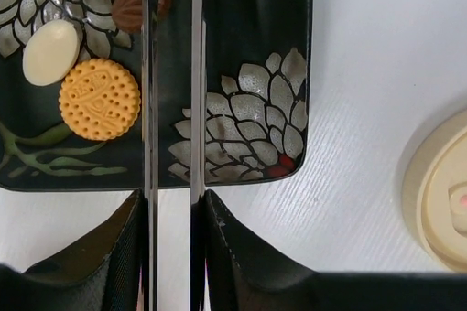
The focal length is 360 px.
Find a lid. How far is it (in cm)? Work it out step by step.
Location: (439, 179)
Opposite edges: (438, 127), (438, 261)
Apparent size = 261 - 127 = 134 px
True size ≈ 8.6 cm
Depth = focal length · true size / apparent size = 360 · 8.6 / 134 = 23.1 cm
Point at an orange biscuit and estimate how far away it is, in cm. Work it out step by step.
Location: (100, 91)
Opposite edges: (99, 58), (99, 140)
Apparent size = 140 - 58 = 82 px
True size ≈ 4.7 cm
Depth = focal length · true size / apparent size = 360 · 4.7 / 82 = 20.6 cm
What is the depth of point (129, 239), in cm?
9.3
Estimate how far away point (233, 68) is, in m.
0.21
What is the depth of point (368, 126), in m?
0.22
